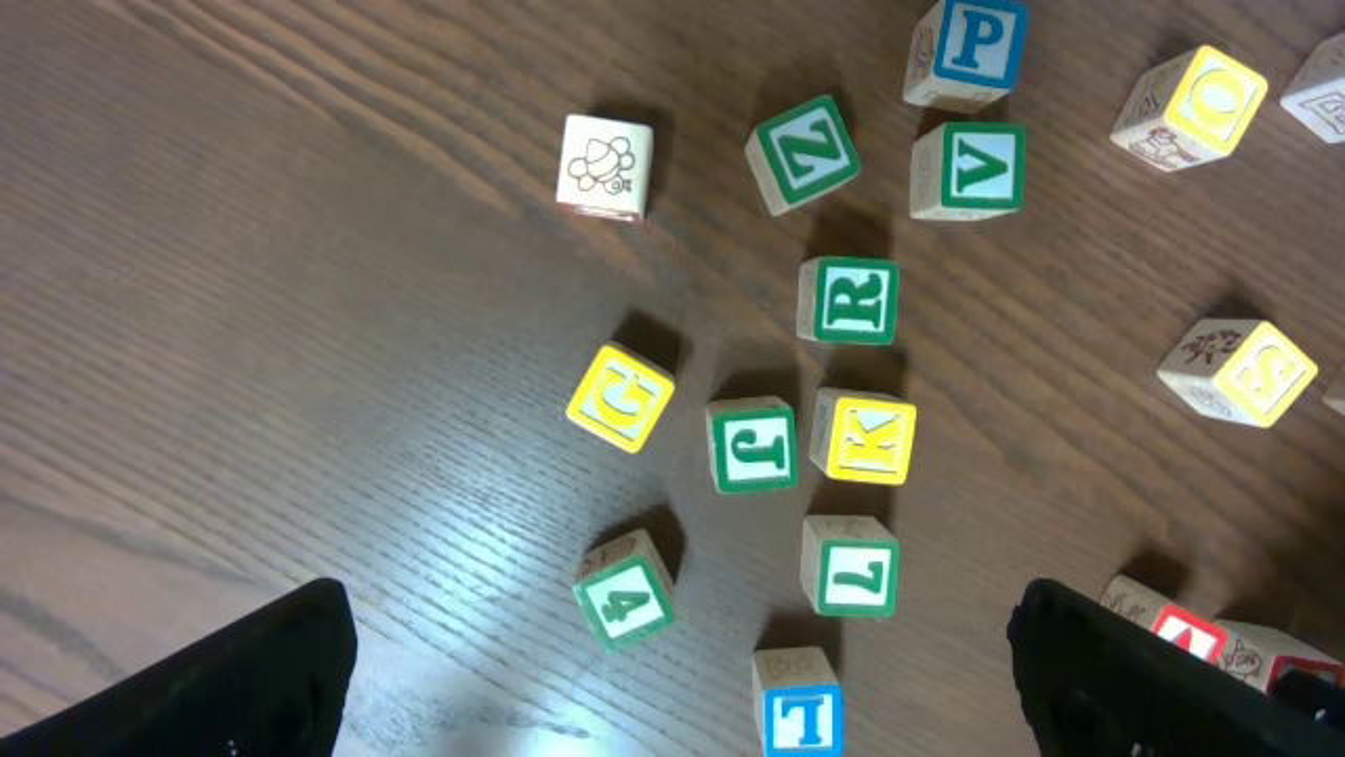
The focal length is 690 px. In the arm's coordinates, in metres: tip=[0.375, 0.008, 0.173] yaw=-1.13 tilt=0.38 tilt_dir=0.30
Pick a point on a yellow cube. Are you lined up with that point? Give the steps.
Yellow cube: at (623, 396)
Where the gripper would land: (650, 439)
Gap right in the picture: about -0.010 m
Gap up in the picture: about 0.015 m
Picture right, in the arm's axes = (cos(yaw), sin(yaw)) = (cos(-1.13), sin(-1.13)) = (0.427, -0.904)
Picture up, in the arm's axes = (-sin(yaw), cos(yaw)) = (0.904, 0.427)
Move = gap right * picture right + gap up * picture up = -0.010 * (0.427, -0.904) + 0.015 * (0.904, 0.427) = (0.009, 0.015) m
Goal = tip + move = (0.375, 0.008) + (0.009, 0.015) = (0.384, 0.023) m
Length of the move = sqrt(0.009^2 + 0.015^2) = 0.017 m
Lined up (within 0.02 m)? 0.017 < 0.02, so yes
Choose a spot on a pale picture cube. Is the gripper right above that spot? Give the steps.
Pale picture cube: at (604, 146)
Where the gripper would land: (650, 439)
Gap right in the picture: about -0.016 m
Gap up in the picture: about 0.102 m
Picture right, in the arm's axes = (cos(yaw), sin(yaw)) = (cos(-1.13), sin(-1.13)) = (0.427, -0.904)
Picture up, in the arm's axes = (-sin(yaw), cos(yaw)) = (0.904, 0.427)
Move = gap right * picture right + gap up * picture up = -0.016 * (0.427, -0.904) + 0.102 * (0.904, 0.427) = (0.085, 0.058) m
Goal = tip + move = (0.375, 0.008) + (0.085, 0.058) = (0.460, 0.066) m
Length of the move = sqrt(0.085^2 + 0.058^2) = 0.103 m
Lined up (within 0.02 m)? 0.103 >= 0.02, so no
